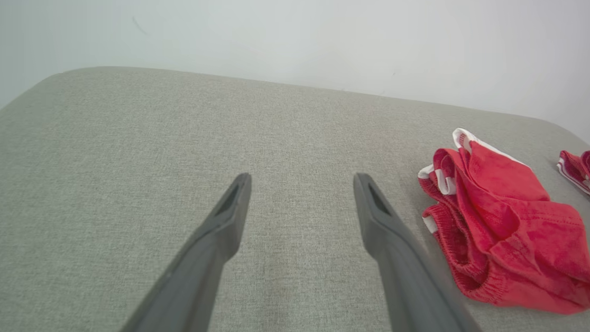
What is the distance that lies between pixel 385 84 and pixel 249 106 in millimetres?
415

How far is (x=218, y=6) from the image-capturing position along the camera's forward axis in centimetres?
48.2

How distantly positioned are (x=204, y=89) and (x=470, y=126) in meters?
0.428

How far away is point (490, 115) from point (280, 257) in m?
0.518

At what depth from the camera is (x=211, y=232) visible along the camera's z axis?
0.082m

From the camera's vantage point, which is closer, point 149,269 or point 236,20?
point 149,269

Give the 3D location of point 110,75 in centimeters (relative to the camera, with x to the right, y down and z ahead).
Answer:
(-27.4, -13.4, 37.2)

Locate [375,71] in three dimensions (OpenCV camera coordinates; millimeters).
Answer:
(189, -223, 595)

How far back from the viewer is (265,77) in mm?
585

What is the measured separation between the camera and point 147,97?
1.088 feet

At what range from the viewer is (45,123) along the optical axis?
0.276m

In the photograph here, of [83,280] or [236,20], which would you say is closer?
[83,280]

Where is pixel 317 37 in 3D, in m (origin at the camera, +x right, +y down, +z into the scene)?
(0.047, -0.273, 0.535)

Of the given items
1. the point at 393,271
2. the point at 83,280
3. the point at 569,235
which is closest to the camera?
the point at 393,271

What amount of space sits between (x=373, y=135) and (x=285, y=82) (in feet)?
1.065

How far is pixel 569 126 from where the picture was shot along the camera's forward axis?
0.752 meters

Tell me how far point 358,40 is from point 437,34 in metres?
0.179

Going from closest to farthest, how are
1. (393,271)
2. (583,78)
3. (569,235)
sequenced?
(393,271) < (569,235) < (583,78)

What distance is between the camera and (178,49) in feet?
1.737

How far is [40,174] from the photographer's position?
0.225 m

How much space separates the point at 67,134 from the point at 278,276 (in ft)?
0.863

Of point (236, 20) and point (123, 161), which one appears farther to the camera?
point (236, 20)

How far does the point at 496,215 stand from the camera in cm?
20.3
